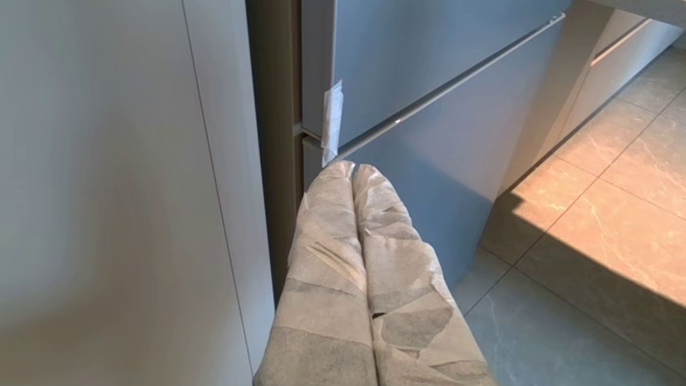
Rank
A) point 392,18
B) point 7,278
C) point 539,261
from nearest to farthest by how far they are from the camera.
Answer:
1. point 7,278
2. point 392,18
3. point 539,261

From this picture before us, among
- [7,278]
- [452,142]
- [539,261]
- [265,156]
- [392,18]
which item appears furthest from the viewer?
[539,261]

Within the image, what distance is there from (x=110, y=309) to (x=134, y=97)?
248mm

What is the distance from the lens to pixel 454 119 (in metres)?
0.746

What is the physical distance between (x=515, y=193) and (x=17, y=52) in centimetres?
159.5

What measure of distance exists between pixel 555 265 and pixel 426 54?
1091mm

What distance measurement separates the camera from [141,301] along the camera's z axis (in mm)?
537

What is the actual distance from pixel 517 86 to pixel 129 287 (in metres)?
0.722

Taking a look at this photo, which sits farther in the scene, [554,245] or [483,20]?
[554,245]

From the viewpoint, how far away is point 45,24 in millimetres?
320

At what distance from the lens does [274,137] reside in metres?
0.587

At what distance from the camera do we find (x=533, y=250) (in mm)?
1496

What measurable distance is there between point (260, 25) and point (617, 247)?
1.422 m

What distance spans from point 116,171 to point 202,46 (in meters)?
0.138

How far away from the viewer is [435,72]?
0.622 metres

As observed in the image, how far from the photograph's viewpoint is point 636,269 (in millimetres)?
1452

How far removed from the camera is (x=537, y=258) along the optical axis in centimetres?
147.2

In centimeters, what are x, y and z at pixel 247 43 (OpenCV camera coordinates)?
(-9.6, -14.8, 47.0)

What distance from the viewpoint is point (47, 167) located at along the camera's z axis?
37.2 centimetres

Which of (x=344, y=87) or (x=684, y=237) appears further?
(x=684, y=237)

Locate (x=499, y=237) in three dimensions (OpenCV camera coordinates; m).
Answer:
(0.491, 0.140, 1.532)

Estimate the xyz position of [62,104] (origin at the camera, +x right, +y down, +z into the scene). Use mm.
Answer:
(-218, -69, 356)

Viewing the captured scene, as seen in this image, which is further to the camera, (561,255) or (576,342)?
(561,255)
